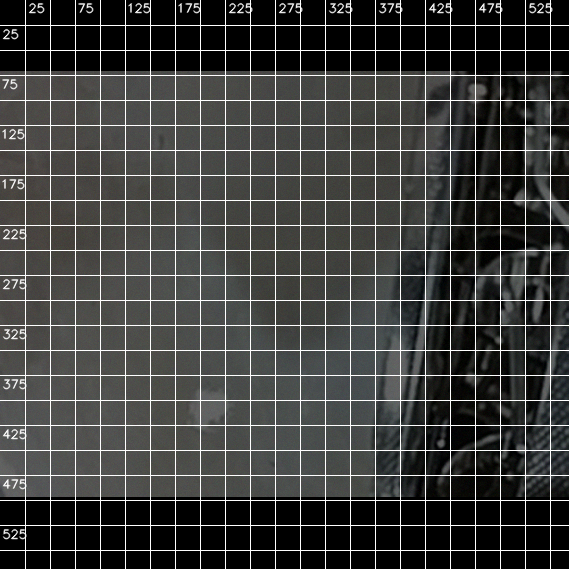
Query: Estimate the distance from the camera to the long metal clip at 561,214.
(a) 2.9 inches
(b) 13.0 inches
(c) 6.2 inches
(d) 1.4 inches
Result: a
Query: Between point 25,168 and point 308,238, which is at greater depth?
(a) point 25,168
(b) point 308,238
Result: a
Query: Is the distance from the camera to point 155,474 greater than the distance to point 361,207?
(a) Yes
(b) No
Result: a
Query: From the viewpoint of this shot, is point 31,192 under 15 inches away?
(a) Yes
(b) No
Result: a
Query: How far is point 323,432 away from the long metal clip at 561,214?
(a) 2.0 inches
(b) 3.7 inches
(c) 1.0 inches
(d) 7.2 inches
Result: a
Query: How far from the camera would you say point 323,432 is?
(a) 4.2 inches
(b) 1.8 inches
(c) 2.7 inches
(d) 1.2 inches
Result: a
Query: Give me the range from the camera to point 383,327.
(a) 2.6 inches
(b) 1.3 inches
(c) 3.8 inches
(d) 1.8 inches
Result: c
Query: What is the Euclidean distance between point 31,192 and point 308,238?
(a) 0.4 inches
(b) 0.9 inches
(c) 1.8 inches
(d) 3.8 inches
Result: d
